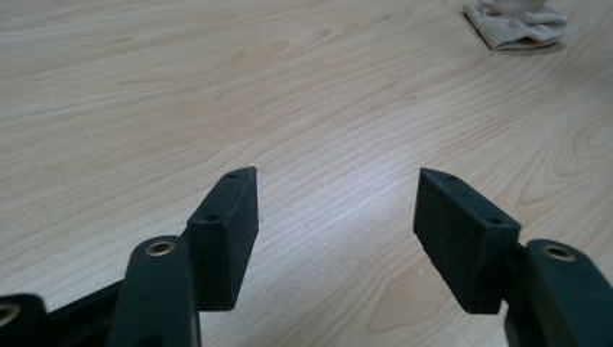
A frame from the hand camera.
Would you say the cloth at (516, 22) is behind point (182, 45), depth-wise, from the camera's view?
yes

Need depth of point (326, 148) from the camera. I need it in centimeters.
20.6 cm

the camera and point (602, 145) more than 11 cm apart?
yes

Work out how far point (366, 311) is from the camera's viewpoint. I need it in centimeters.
14.5 cm

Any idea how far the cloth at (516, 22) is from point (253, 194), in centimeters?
37.5 cm

